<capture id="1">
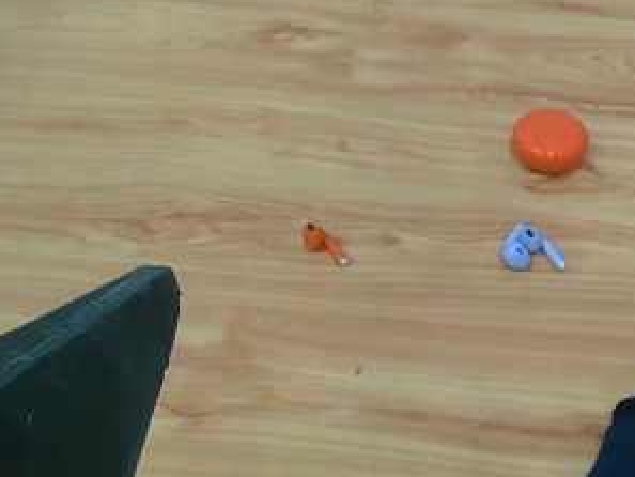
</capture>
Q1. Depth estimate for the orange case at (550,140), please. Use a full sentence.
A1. The distance between the lens and the orange case at (550,140) is 51.0 cm.

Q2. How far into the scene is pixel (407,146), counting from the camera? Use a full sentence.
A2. In camera coordinates, pixel (407,146) has a depth of 54.1 cm.

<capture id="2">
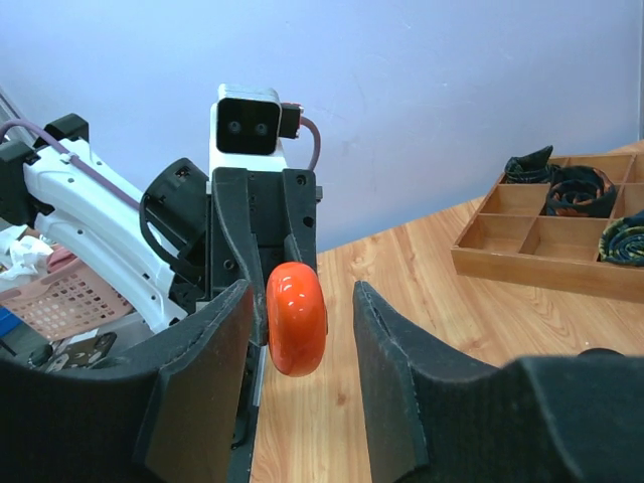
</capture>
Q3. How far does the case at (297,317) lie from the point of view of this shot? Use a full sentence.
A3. The estimated depth of the case at (297,317) from the camera is 15.2 cm.

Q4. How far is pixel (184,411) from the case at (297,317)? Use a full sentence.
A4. The direct distance between pixel (184,411) and the case at (297,317) works out to 8.1 cm.

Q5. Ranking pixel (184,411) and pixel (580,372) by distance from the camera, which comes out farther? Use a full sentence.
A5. Of pixel (184,411) and pixel (580,372), the more remote from the camera is pixel (184,411).

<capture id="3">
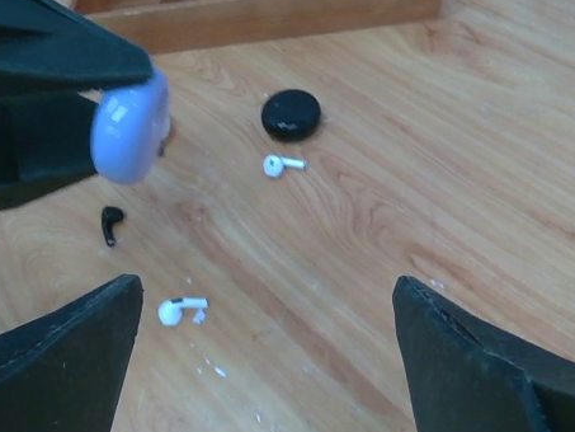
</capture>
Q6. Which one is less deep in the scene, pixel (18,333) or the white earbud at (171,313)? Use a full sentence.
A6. In the comparison between pixel (18,333) and the white earbud at (171,313), the closer to the camera is pixel (18,333).

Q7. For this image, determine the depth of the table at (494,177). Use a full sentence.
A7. The table at (494,177) is at a depth of 36.5 cm.

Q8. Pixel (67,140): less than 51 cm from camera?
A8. yes

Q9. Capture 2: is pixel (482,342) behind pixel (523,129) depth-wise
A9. no

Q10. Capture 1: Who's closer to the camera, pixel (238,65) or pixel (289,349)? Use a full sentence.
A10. For pixel (238,65) versus pixel (289,349), closer to the camera is pixel (289,349).

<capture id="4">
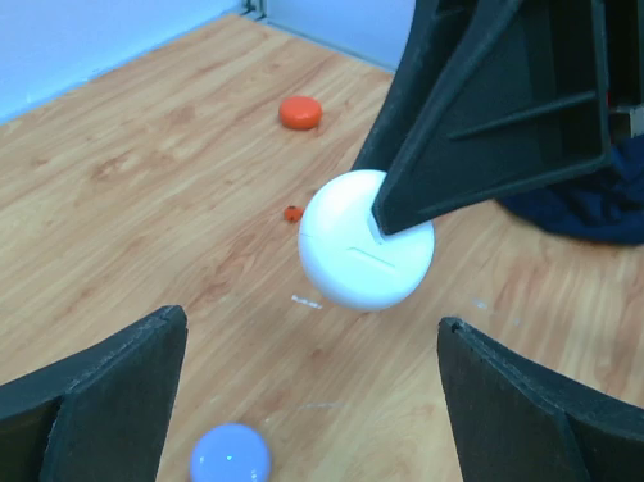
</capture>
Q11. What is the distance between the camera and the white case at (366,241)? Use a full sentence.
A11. The distance from the camera to the white case at (366,241) is 16.5 cm.

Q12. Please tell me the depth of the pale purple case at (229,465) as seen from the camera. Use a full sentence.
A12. The pale purple case at (229,465) sits 29.3 cm from the camera.

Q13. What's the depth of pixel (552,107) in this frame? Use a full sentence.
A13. Relative to the camera, pixel (552,107) sits at a depth of 16.4 cm.

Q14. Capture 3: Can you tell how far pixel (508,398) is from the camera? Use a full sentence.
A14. From the lens, pixel (508,398) is about 7.4 cm away.

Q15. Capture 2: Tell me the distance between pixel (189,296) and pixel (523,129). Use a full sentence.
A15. From pixel (189,296) to pixel (523,129) it is 63.3 cm.

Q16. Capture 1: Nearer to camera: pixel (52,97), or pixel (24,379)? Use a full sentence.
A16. Between pixel (24,379) and pixel (52,97), the nearer to the camera turns out to be pixel (24,379).

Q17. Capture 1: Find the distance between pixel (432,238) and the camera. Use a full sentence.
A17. Along the camera's viewing axis, pixel (432,238) is 49.3 cm out.

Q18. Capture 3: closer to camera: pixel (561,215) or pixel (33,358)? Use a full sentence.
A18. Measured from the camera, the closer of pixel (561,215) and pixel (33,358) is pixel (33,358).

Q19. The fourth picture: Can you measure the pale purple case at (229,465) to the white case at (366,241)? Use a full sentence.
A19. Between the pale purple case at (229,465) and the white case at (366,241), the distance is 19.9 cm.

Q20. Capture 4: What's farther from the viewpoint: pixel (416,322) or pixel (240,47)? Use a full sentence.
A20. Of pixel (416,322) and pixel (240,47), the more distant from the viewpoint is pixel (240,47).

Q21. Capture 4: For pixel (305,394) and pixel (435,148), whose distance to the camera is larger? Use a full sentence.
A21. Comparing how far pixel (305,394) and pixel (435,148) are from the camera, the farther is pixel (305,394).

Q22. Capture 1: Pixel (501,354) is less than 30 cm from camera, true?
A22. no

